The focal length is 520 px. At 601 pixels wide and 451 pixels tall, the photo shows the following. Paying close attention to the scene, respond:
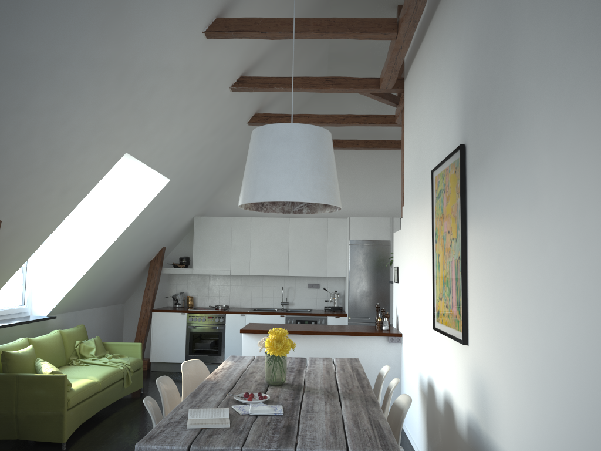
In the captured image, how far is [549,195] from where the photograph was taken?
6.47ft

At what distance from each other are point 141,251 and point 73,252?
123 centimetres

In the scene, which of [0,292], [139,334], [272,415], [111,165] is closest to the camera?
[272,415]

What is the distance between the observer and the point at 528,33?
220 centimetres

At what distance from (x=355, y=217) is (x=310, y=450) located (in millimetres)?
5760

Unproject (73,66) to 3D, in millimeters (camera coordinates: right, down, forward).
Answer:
(-1454, -1019, 3327)

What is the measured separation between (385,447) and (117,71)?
10.1 ft

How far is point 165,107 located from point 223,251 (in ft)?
12.1

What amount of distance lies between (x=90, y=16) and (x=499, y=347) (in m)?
2.95

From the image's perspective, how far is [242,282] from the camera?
853 cm

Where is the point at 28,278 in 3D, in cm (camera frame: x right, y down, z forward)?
(-317, 62, 607)

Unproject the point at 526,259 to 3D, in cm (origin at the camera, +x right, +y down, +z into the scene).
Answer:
(95, 14, 219)

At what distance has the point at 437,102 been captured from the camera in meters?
3.90

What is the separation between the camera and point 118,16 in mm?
3342

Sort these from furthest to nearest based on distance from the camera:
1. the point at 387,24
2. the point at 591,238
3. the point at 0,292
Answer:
1. the point at 0,292
2. the point at 387,24
3. the point at 591,238

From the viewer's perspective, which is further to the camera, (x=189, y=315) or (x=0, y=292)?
(x=0, y=292)

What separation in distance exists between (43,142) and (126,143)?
3.43ft

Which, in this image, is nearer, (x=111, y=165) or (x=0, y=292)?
(x=111, y=165)

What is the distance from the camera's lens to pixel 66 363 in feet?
19.1

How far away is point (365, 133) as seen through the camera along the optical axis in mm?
8682

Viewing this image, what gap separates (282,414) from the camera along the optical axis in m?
2.71

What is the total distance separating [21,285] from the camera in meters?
30.2

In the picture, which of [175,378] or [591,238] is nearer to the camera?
[591,238]
